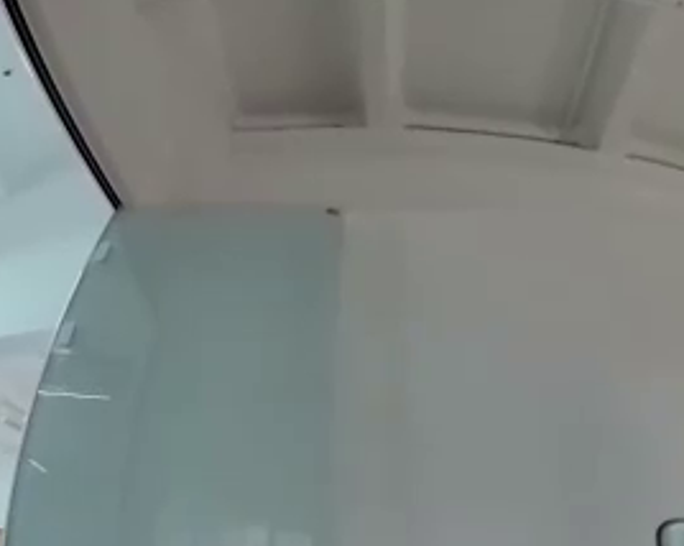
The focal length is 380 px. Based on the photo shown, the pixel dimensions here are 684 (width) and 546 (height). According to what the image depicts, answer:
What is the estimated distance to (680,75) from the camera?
187.7cm

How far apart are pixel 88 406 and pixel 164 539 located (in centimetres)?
45.4

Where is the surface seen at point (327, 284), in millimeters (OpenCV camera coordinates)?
(-45, 35, 1255)

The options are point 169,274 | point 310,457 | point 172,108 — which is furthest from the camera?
point 172,108

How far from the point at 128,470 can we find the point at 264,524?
0.403 m

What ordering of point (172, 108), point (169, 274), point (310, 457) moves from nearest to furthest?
point (310, 457) < point (169, 274) < point (172, 108)

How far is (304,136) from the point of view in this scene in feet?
8.501

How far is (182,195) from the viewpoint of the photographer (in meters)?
2.028

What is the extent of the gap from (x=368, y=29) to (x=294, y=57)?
0.525 m

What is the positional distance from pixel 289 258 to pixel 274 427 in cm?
57.1

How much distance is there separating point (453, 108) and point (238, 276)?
1.951m

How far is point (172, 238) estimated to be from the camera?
1432 mm

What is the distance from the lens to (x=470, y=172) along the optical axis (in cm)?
223.5

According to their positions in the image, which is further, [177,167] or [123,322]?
[177,167]

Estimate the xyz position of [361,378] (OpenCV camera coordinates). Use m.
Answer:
(0.049, 0.303, 1.090)

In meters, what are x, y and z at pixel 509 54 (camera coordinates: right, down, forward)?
(0.920, -1.380, 2.162)

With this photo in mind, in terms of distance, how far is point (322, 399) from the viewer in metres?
1.008

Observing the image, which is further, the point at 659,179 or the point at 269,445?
the point at 659,179

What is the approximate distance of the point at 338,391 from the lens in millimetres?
1068

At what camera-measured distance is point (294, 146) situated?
2.573 m

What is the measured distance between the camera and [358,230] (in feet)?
4.828

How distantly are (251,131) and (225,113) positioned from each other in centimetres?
20.2

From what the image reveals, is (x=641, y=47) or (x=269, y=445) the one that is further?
(x=641, y=47)
